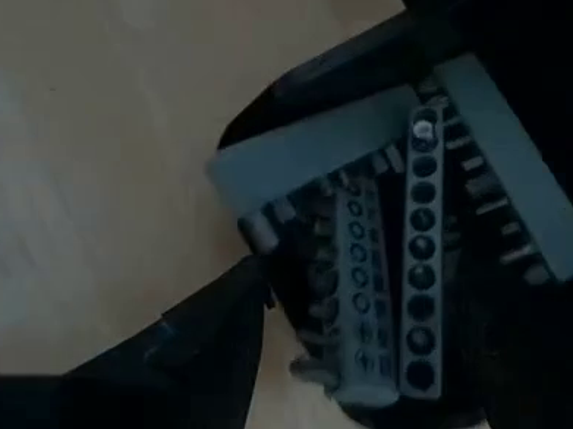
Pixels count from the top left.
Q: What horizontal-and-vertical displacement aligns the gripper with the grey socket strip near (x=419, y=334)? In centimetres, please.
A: Right: 1.6 centimetres, down: 1.7 centimetres.
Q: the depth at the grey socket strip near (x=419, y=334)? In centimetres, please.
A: 11.6 centimetres.
